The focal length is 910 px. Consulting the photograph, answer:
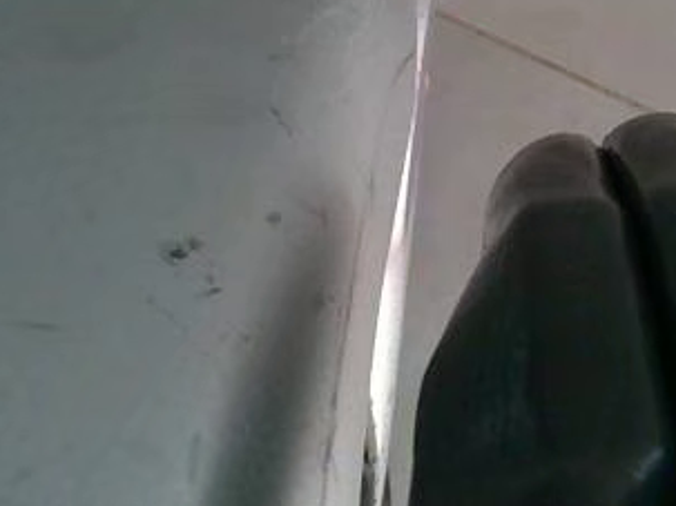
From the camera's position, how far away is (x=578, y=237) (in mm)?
69

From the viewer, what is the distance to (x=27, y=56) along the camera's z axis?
0.100 meters

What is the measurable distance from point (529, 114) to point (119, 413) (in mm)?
378

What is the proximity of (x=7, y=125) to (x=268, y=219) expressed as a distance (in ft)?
0.091

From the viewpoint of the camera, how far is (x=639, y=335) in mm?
61

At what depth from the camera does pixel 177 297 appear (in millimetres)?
76

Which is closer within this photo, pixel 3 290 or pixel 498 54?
pixel 3 290

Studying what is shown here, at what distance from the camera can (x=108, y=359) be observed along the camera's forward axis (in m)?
0.072

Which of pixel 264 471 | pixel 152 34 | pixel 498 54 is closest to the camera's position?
pixel 264 471

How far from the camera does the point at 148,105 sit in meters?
0.093

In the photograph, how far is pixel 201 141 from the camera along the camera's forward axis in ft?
0.292

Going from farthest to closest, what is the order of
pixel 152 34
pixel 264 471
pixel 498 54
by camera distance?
1. pixel 498 54
2. pixel 152 34
3. pixel 264 471

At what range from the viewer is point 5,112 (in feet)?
0.303

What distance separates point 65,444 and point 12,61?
4.8cm

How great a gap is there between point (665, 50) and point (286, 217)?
0.378 meters

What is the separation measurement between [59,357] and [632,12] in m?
0.402

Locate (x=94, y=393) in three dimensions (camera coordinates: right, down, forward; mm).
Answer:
(-18, 10, 71)

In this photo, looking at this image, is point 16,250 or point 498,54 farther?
point 498,54

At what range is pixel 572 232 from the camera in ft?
0.229

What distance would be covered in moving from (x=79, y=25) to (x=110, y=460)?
56mm

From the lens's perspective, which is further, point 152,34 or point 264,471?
point 152,34

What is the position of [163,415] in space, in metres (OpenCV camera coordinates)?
(-0.013, 0.012, 0.070)

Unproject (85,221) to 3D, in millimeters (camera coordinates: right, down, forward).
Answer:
(-21, -3, 81)
